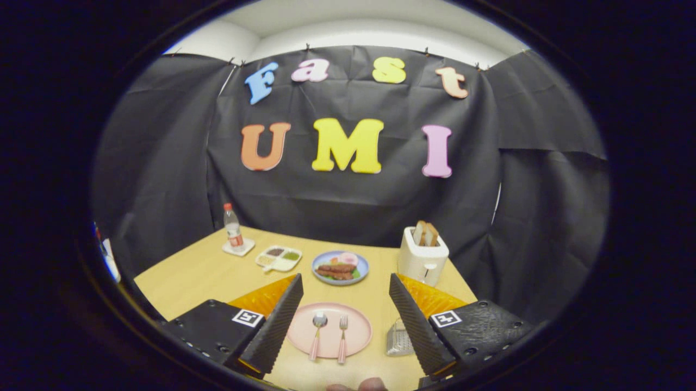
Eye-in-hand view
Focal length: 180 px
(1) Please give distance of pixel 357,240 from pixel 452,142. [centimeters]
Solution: 80.6
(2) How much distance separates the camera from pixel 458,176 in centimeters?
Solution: 82.3
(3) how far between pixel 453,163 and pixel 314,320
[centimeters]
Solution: 98.4
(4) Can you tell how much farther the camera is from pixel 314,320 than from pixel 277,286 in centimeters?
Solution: 20.3
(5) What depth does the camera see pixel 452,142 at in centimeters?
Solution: 79.3
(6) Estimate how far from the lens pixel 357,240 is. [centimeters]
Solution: 90.4
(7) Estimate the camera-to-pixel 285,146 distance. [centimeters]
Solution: 86.5
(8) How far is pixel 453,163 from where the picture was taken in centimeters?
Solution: 81.8
